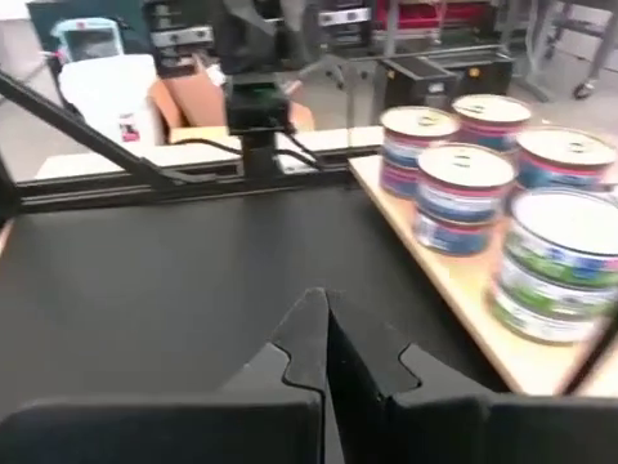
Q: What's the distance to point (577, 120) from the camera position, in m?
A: 2.866
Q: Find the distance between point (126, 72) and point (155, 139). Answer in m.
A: 0.385
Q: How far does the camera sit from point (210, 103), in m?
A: 2.083
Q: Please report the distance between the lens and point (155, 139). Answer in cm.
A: 203.6
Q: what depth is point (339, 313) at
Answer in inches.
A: 3.5
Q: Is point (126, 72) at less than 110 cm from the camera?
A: nope
